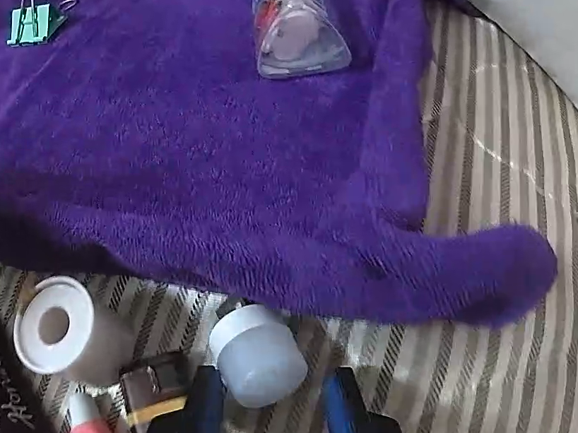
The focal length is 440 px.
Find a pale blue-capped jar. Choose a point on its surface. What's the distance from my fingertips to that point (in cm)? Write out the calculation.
Where the fingertips would meet: pixel (277, 388), depth ≈ 12.9 cm
Pale blue-capped jar: pixel (261, 354), depth ≈ 11.0 cm
Forward = object depth - fingertip depth = 11.0 - 12.9 = -1.9 cm
Right of the fingertips ≈ -0.4 cm
Down from the fingertips ≈ -1.4 cm
Distance = √(forward² + right² + down²) = √((-1.9)² + (-0.4)² + (-1.4)²) = 2.4 cm
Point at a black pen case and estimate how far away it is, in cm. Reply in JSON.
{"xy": [8, 410], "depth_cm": 12.0}
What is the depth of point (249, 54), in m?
0.187
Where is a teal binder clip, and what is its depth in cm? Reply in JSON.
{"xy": [34, 21], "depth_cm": 21.8}
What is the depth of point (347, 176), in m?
0.149
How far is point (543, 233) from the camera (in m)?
0.139
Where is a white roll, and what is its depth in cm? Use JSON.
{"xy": [67, 335], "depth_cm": 11.4}
